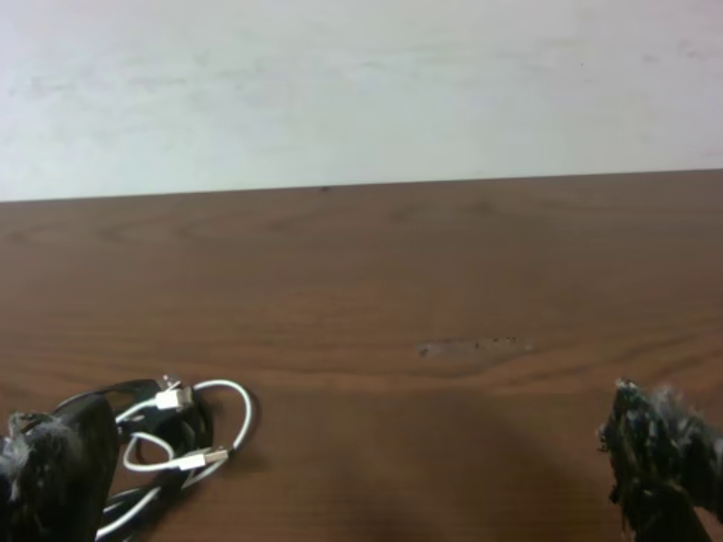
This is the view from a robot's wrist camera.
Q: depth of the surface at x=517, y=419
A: 0.293 m
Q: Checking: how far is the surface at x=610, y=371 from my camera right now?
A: 0.321 m
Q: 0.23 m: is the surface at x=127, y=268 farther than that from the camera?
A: yes
